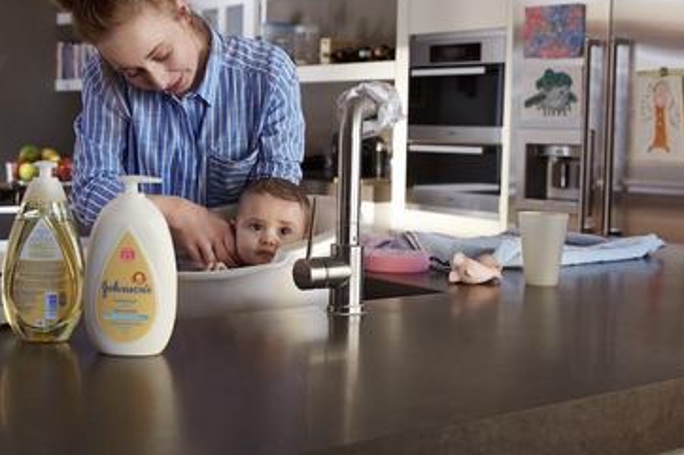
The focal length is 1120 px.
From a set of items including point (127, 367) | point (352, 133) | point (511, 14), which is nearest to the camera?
point (127, 367)

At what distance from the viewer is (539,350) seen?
4.35 feet

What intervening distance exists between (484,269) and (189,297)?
0.57 m

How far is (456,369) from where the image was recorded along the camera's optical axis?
47.1 inches

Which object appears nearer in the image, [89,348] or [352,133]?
[89,348]

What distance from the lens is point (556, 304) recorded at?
1.69 meters

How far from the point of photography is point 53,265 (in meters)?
1.20

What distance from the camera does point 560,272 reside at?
2052 millimetres

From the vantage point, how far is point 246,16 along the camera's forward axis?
242 inches

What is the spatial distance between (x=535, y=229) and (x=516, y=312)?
293 millimetres

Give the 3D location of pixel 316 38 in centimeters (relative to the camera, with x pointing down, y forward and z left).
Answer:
(-97, 575, 13)

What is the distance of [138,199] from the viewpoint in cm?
120

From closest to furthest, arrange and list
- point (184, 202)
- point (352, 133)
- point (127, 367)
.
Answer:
point (127, 367) < point (352, 133) < point (184, 202)

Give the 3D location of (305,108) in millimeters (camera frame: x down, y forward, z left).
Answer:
(-655, 6165, 203)

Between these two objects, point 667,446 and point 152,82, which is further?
point 152,82

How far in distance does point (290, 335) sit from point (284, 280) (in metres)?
0.23

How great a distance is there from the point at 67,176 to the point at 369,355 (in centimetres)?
380

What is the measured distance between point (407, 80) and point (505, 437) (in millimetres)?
4044

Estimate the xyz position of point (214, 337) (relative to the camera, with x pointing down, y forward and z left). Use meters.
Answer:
(0.13, 1.32, 0.15)

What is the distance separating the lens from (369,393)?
3.50 feet

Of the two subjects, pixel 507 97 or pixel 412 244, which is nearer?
pixel 412 244

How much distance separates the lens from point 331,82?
5790 millimetres

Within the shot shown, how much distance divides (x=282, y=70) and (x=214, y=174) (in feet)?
0.79
